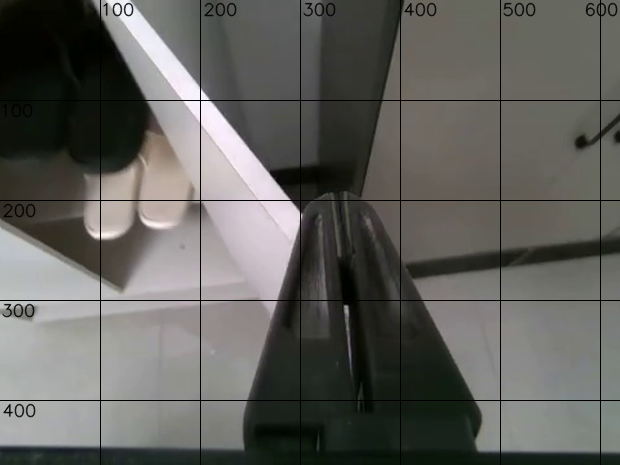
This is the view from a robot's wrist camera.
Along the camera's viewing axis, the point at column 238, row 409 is 82.5 centimetres out.
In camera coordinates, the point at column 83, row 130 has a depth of 43.9 centimetres.
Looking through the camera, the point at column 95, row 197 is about 62.0 centimetres away.
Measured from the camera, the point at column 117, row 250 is 83.6 centimetres away.
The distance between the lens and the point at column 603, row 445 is 83.1 centimetres.
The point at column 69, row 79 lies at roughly 45.8 centimetres from the camera.
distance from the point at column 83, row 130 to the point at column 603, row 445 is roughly 104.9 centimetres
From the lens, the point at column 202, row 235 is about 84.2 centimetres away.
